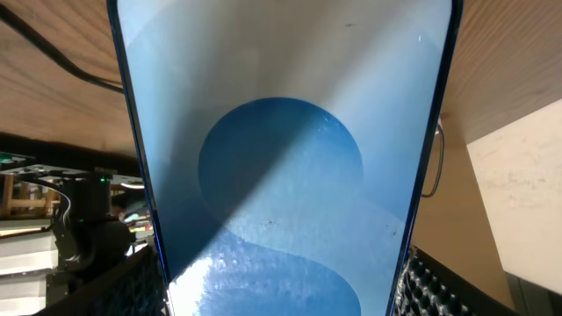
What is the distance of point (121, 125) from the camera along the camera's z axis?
0.33 m

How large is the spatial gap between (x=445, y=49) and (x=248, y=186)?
0.06 meters

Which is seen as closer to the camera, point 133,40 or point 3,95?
point 133,40

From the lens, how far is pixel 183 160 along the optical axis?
0.238ft

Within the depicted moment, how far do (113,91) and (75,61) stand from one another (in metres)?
0.05

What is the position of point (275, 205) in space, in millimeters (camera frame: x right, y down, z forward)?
(-2, 12, 76)

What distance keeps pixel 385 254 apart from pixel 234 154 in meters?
0.05

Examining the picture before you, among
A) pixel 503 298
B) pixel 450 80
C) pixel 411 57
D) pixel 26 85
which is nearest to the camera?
pixel 411 57

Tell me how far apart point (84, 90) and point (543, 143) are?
731 mm

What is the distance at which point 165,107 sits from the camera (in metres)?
0.07

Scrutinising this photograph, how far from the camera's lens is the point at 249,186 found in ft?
0.24

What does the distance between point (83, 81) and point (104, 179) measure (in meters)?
0.25

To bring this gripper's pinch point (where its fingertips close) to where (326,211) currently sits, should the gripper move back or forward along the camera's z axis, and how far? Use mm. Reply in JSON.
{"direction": "back", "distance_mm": 19}

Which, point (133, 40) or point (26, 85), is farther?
point (26, 85)

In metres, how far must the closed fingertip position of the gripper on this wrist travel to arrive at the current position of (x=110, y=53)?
0.19

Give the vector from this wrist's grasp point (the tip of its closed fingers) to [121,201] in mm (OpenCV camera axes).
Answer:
(-256, 35, 356)

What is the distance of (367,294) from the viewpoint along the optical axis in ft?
0.29

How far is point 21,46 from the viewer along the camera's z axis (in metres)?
0.18

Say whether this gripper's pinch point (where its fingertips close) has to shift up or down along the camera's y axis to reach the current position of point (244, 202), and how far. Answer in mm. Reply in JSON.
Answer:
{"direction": "up", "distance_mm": 22}

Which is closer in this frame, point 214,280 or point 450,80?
point 214,280

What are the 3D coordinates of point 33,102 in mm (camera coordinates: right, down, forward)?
(-221, -50, 250)

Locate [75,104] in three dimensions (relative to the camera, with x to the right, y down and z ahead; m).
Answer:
(-0.193, -0.050, 0.264)

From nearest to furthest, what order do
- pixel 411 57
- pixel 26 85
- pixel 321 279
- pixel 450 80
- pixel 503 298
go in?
pixel 411 57, pixel 321 279, pixel 26 85, pixel 450 80, pixel 503 298

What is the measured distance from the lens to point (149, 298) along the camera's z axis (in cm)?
8.3

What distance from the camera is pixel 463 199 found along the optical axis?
0.80m

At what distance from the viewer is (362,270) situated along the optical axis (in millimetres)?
84

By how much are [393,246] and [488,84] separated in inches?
14.72
